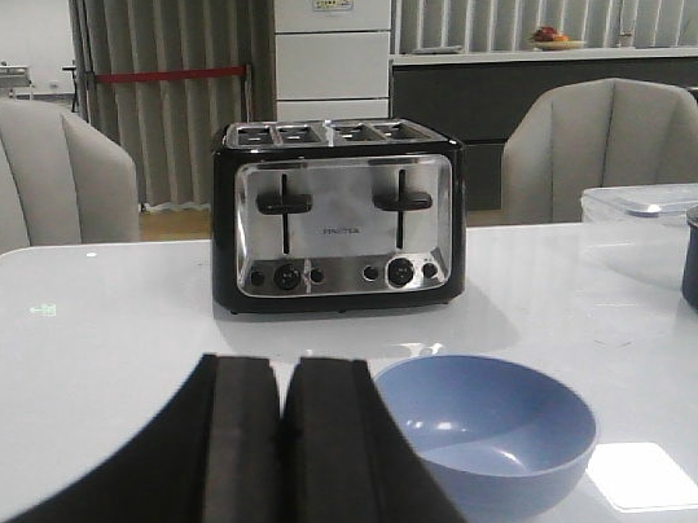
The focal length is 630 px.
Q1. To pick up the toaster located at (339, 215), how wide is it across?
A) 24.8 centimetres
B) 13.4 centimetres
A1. A

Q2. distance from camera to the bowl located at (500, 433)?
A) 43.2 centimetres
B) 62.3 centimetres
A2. A

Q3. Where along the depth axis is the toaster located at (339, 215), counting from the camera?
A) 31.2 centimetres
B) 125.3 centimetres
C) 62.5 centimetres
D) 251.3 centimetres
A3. C

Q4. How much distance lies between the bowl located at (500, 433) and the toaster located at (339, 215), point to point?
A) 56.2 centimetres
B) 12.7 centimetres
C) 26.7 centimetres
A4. C

